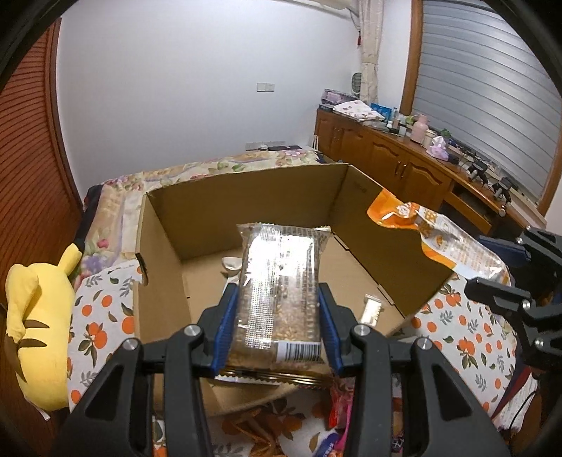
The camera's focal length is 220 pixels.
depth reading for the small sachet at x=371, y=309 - 0.25 m
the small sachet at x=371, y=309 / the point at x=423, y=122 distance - 1.70 m
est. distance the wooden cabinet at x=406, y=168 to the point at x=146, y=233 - 1.55 m
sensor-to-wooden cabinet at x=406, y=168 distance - 1.27 m
